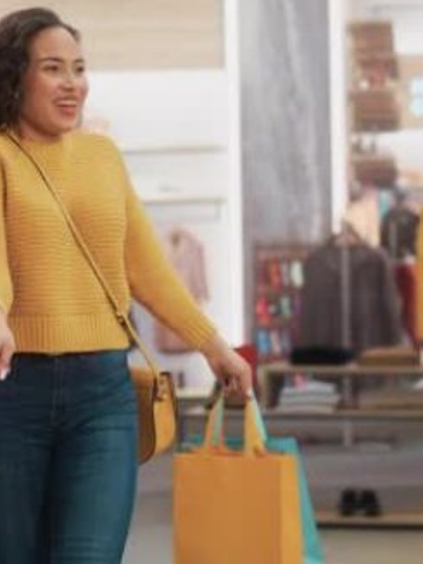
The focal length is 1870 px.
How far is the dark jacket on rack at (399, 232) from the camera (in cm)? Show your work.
Endpoints: (398, 205), (398, 259)
True span ≈ 27.9 cm
Apparent span = 259 - 205 = 54 px
Depth = focal length · true span / apparent span = 1870 · 27.9 / 54 = 966.2 cm
